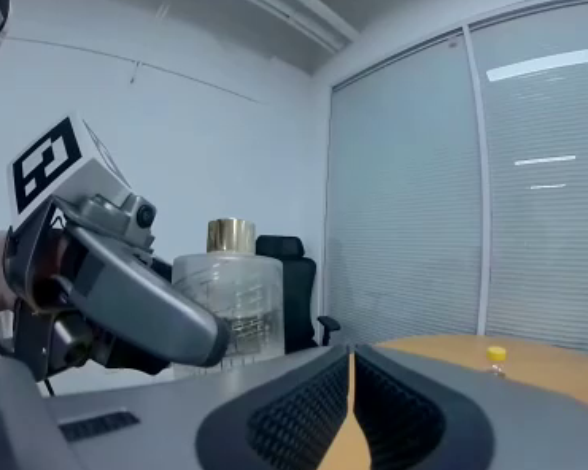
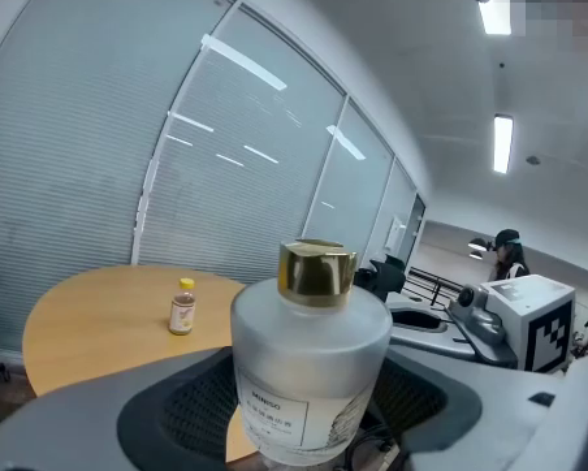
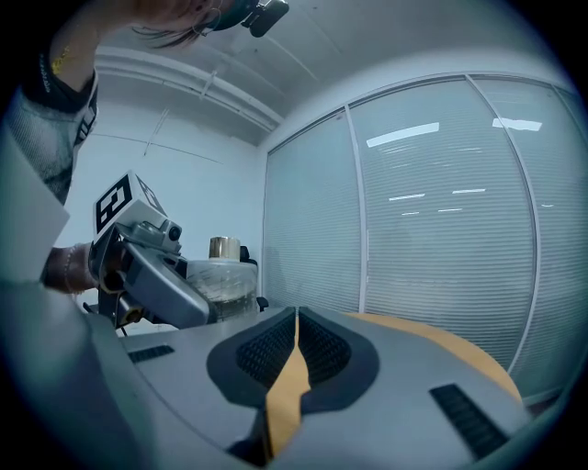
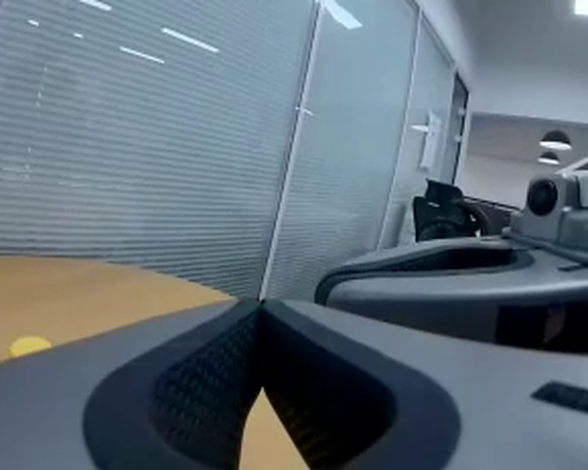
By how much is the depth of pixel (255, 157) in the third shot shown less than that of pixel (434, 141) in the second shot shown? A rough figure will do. 108 centimetres
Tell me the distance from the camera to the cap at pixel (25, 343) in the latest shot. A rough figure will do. 23 centimetres
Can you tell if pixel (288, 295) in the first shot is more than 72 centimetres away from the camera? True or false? true
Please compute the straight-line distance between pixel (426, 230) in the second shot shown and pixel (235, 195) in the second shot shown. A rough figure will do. 442 centimetres
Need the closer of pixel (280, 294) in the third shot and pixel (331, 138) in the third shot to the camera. pixel (331, 138) in the third shot
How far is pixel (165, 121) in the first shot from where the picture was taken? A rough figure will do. 142 centimetres
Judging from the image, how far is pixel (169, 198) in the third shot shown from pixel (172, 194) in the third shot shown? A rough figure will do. 6 centimetres
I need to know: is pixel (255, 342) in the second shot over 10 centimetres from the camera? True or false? false
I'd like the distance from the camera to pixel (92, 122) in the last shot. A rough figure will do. 65 centimetres
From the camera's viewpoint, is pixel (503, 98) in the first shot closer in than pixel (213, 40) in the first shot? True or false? true
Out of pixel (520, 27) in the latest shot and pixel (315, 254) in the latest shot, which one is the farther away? pixel (520, 27) in the latest shot
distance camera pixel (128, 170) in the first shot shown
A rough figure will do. 133 centimetres
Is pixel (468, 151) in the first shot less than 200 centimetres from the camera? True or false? true
